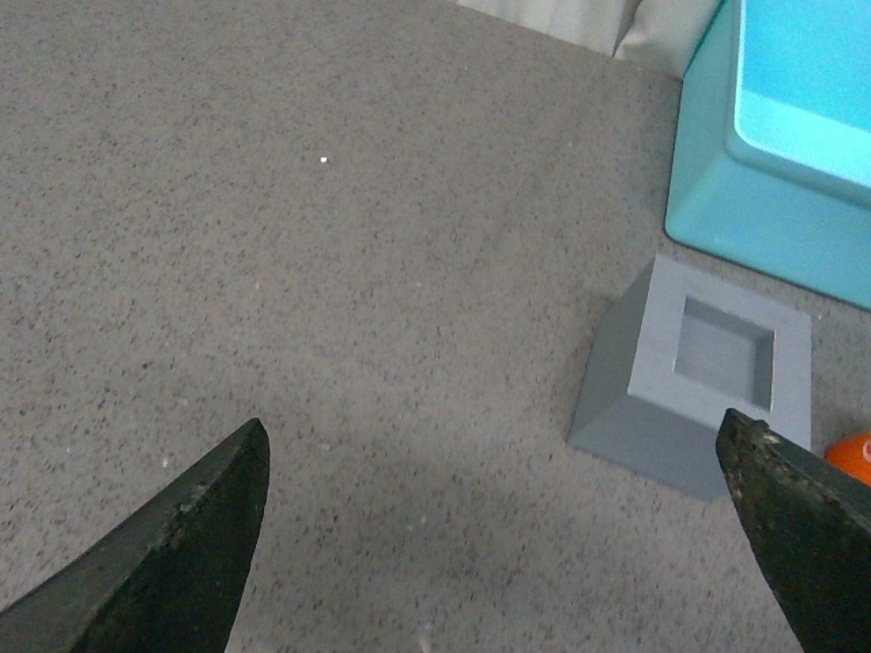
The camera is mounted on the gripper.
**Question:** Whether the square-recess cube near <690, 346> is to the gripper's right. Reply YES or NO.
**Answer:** YES

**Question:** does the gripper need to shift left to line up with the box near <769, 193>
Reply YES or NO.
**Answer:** NO

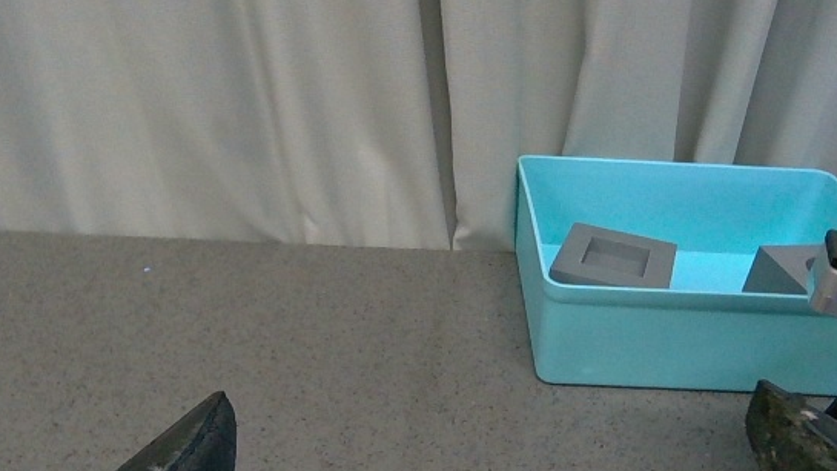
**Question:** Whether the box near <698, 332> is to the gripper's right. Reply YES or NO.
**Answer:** YES

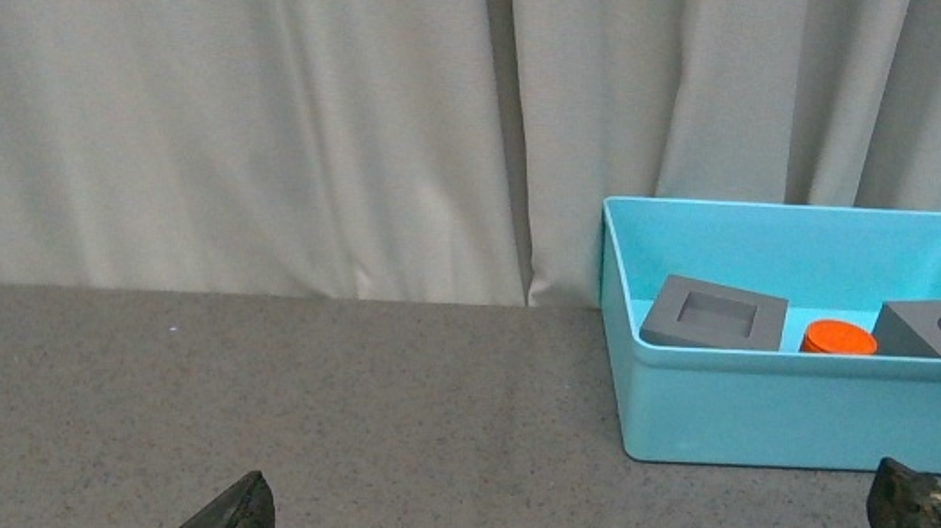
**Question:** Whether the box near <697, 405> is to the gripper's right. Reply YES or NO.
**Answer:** YES

